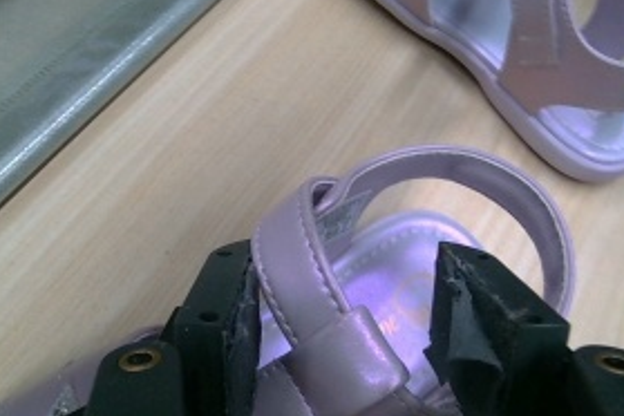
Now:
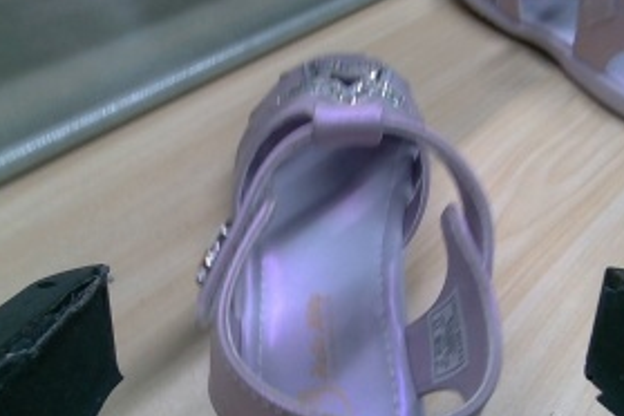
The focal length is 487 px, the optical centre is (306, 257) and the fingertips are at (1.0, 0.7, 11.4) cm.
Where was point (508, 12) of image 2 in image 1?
[416, 12]
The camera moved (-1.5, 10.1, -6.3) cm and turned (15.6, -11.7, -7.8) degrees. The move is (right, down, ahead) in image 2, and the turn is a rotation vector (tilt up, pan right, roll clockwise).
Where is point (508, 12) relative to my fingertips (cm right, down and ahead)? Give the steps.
Match in image 1: (416, 12)
Lens distortion: small
With the camera's turn undone = (416, 12) rotated by (-15.6, 11.7, 7.8) degrees = (536, 173)
Disparity in y = 173 - 12 = 161 px
Pixels from centre = 173 - 257 = -84 px
Depth = (focal length * move down - pixels from centre * move ahead) / disparity = (487 * 10.1 - (-84) * (-6.3)) / 161 = (4918.7 - 529.2) / 161 = 4389.5 / 161 = 27.3 cm
Right of the camera ~ 11.4 cm
Down from the camera ~ -13.9 cm
Offset = (right, down, depth) - fingertips = (11.4, -13.9, 27.3) - (1.0, 0.7, 11.4) = (10.4, -14.6, 15.9) cm
Between the fingers? no
